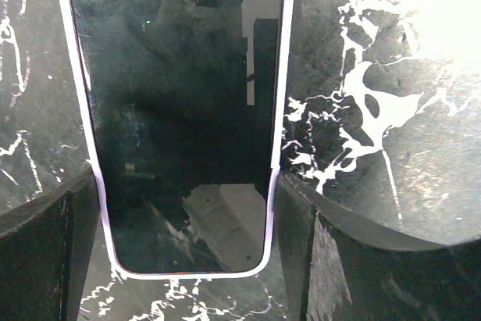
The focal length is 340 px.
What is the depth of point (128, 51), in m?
0.120
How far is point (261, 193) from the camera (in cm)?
14.1
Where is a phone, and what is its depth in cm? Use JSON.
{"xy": [179, 12], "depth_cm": 11.5}
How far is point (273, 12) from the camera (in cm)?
11.5
